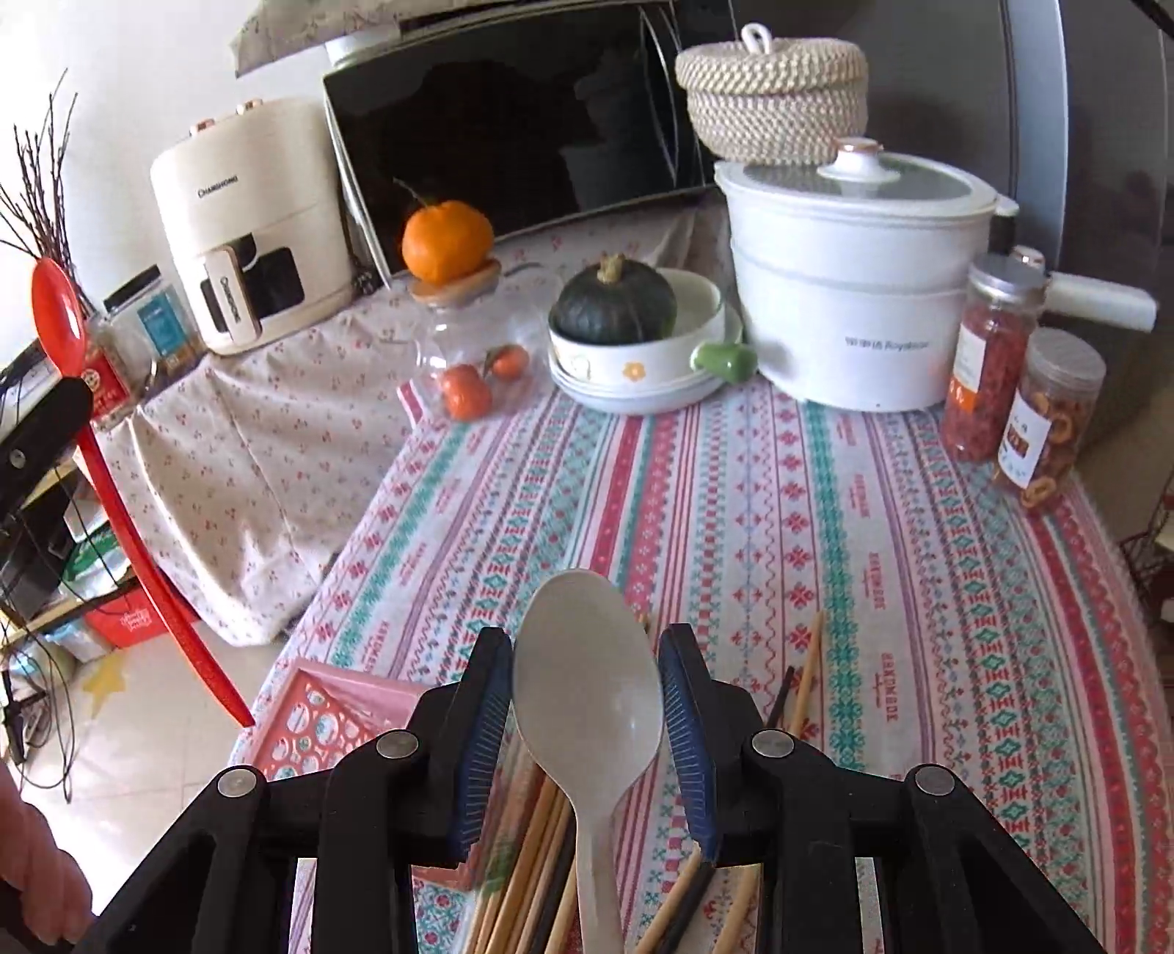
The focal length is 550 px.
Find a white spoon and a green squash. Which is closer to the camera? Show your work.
White spoon: pixel (588, 713), depth ≈ 11.0 cm
Green squash: pixel (617, 303), depth ≈ 41.5 cm
Depths: 11.0 < 41.5
Answer: white spoon
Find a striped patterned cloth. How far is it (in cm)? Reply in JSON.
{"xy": [984, 637], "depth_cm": 24.9}
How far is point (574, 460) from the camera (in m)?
0.43
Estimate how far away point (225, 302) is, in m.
0.47
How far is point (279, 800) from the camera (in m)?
0.06
